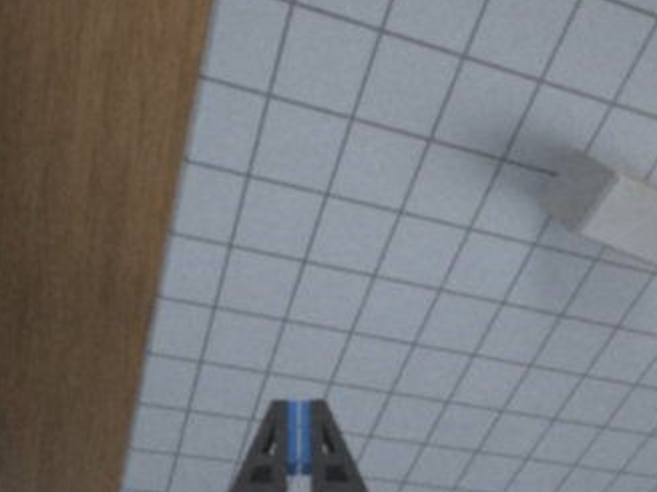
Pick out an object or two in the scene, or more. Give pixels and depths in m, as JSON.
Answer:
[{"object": "block", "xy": [629, 213], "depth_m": 0.168}]

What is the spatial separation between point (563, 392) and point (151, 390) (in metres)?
0.185

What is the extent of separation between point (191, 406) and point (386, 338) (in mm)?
89

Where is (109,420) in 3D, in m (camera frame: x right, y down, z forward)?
(-0.450, 0.357, 1.049)

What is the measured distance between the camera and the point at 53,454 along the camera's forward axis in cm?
107.8

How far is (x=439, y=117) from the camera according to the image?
17.2cm

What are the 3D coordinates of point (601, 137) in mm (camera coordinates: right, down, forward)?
(95, -38, 182)

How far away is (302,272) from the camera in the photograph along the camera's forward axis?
195 mm

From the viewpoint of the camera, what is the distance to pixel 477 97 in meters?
0.170

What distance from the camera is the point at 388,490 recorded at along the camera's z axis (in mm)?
266

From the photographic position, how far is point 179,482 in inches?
9.67

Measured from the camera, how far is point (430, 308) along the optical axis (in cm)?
21.1

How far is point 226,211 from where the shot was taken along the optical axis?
0.180 metres
